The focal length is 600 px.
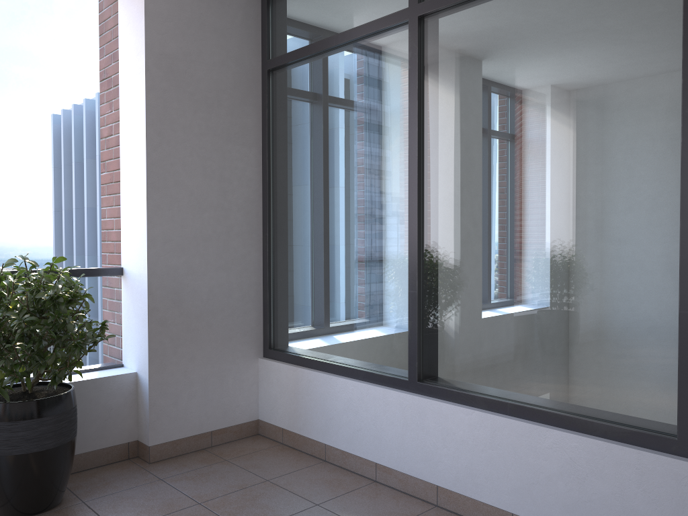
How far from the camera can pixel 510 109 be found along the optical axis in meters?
2.57

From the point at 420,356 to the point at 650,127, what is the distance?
1447 millimetres

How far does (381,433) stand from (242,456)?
921 millimetres

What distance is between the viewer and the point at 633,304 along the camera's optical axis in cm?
221

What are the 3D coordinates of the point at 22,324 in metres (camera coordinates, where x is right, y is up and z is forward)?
(-1.37, -0.28, 2.53)

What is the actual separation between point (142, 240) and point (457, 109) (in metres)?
1.87

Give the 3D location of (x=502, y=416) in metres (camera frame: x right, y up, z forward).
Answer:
(0.68, -0.68, 2.56)

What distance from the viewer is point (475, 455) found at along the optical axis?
266cm

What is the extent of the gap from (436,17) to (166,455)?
2779 mm

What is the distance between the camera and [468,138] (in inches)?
107

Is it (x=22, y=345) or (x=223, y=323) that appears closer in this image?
(x=22, y=345)

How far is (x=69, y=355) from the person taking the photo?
273cm

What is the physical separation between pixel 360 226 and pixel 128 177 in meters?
1.40

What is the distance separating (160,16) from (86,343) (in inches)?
73.7

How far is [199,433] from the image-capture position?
3585mm

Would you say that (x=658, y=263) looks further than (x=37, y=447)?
No

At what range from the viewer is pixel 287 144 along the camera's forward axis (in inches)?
146

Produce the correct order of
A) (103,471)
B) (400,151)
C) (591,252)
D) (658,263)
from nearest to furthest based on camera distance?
1. (658,263)
2. (591,252)
3. (400,151)
4. (103,471)

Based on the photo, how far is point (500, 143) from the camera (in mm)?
2610

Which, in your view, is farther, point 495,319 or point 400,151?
point 400,151

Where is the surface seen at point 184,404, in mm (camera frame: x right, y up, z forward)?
(-940, -861, 3510)

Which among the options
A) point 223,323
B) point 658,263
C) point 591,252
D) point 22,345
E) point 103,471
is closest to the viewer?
point 658,263

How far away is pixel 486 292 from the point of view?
105 inches
